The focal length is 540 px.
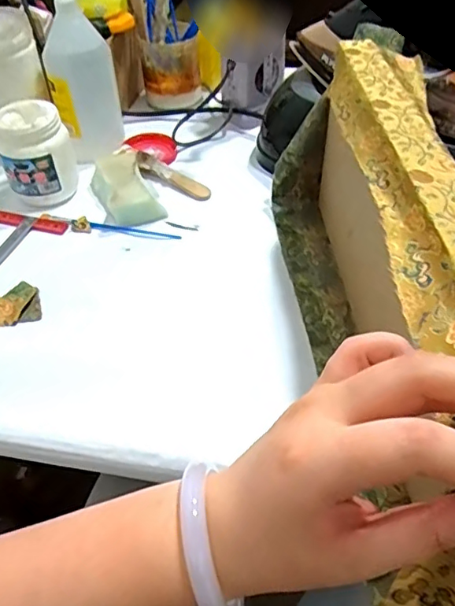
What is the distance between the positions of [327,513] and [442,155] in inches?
10.04

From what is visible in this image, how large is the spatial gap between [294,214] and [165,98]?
0.995 feet

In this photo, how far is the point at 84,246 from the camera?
57.1 centimetres

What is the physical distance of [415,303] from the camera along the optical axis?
29.7 cm

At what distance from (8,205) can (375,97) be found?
446mm

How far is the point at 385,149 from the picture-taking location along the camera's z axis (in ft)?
1.258

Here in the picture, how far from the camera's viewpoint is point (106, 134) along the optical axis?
689 mm

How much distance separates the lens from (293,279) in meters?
0.525

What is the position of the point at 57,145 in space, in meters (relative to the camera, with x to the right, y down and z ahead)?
(-0.182, -0.169, 0.595)

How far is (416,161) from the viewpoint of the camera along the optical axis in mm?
356

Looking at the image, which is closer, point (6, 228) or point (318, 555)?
point (318, 555)

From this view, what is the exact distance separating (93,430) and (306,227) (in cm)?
30.4

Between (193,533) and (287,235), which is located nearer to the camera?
(193,533)

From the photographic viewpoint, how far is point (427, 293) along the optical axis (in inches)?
11.70

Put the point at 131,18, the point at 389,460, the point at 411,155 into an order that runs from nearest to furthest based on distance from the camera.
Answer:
the point at 389,460, the point at 411,155, the point at 131,18

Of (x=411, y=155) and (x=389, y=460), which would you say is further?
(x=411, y=155)

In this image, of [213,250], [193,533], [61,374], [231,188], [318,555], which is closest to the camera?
[318,555]

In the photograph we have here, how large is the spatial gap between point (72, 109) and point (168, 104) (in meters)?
0.176

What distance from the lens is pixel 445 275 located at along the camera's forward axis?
0.294 m

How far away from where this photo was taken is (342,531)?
0.214 meters

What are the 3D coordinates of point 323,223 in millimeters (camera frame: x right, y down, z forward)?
(103, -85, 592)

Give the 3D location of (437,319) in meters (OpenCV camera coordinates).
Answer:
(0.108, 0.009, 0.282)

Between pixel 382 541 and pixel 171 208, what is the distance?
1.540 feet
